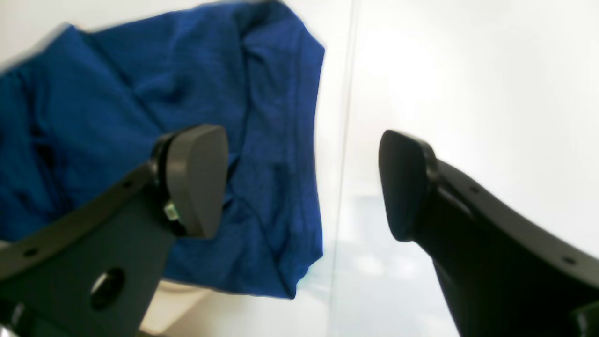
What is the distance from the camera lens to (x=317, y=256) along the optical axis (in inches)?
7.58

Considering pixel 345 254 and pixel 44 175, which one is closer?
pixel 345 254

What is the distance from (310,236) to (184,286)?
0.135 meters

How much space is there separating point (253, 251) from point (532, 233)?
0.604ft

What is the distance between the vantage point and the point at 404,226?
0.265ft

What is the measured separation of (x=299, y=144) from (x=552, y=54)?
0.521ft

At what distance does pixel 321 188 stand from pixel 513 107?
0.417 feet

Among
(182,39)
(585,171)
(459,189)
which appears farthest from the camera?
(182,39)

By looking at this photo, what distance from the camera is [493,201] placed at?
0.203 feet

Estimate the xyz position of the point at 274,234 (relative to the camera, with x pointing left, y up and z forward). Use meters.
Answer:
(0.020, -0.052, 0.202)

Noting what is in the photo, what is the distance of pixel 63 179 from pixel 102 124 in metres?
0.079

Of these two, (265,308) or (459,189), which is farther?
(265,308)

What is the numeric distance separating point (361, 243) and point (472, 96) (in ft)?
0.389

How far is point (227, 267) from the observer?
0.703ft

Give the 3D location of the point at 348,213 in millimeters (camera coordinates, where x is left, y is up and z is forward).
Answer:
(-35, -32, 184)

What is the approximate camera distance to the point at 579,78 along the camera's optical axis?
0.141 meters

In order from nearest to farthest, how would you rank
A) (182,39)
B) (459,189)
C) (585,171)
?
1. (459,189)
2. (585,171)
3. (182,39)

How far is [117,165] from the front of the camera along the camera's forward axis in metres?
0.242

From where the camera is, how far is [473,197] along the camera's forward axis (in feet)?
0.206

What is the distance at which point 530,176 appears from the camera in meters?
0.149

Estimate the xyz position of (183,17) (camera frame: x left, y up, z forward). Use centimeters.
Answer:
(9.4, 12.2, 20.6)

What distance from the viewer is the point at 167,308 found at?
0.251 metres
